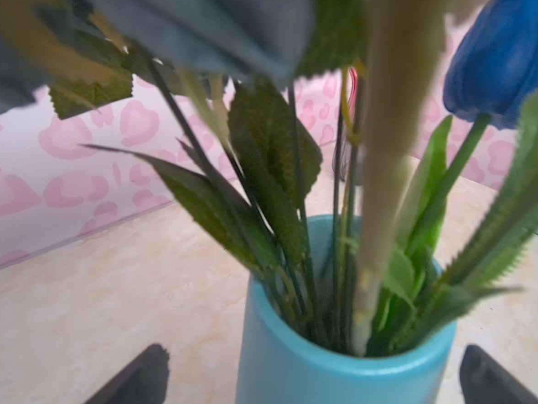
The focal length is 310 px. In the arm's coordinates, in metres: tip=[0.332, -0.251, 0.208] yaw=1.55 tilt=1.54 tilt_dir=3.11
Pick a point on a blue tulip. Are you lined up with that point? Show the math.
Blue tulip: pixel (509, 50)
Spot straight below the gripper: below the image
Error right in the image ~ 0.064 m
Error up in the image ~ 0.053 m
Image right, in the arm's axes = (cos(yaw), sin(yaw)) = (cos(1.55), sin(1.55)) = (0.021, 1.000)
Image up, in the arm's axes = (-sin(yaw), cos(yaw)) = (-1.000, 0.021)
Move = error right * image right + error up * image up = 0.064 * (0.021, 1.000) + 0.053 * (-1.000, 0.021) = (-0.052, 0.065) m
Target = tip + move = (0.332, -0.251) + (-0.052, 0.065) = (0.280, -0.186) m
Distance to move = sqrt((-0.052)**2 + 0.065**2) = 0.083 m
Lined up (within 0.02 m)? 0.083 >= 0.02, so no
